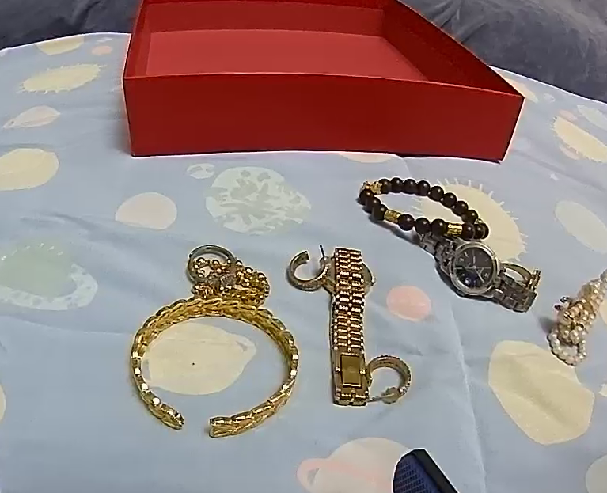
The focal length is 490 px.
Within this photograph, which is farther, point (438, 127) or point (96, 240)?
point (438, 127)

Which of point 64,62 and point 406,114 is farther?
point 64,62

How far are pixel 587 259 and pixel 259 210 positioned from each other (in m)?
0.196

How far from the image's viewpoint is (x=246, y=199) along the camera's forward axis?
243 mm

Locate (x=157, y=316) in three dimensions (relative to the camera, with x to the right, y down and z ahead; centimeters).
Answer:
(-5.6, 2.7, 18.0)

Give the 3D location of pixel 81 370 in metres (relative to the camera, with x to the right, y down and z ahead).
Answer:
(-0.078, 0.043, 0.157)

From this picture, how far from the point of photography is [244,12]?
435 millimetres

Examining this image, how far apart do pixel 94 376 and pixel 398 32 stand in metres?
0.420

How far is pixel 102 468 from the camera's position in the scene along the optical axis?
13.2cm

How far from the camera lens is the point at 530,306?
0.218m

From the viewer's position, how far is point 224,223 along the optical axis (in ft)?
0.746

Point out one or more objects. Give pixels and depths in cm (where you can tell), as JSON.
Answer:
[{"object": "dark bead bracelet", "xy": [423, 205]}, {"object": "empty red box", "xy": [320, 110], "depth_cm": 26.6}, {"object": "silver watch", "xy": [482, 272], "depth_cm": 21.6}, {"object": "gold watch band", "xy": [347, 331]}, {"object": "pearl strand", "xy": [577, 324]}, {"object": "gold cuff bangle", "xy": [214, 363]}]

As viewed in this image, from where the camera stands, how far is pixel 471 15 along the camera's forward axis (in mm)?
850

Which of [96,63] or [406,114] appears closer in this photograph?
[406,114]

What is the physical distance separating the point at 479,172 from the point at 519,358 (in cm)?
14.2

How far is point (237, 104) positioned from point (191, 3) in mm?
236

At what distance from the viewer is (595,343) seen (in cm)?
20.9

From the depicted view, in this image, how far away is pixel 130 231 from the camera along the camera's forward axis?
0.215 m
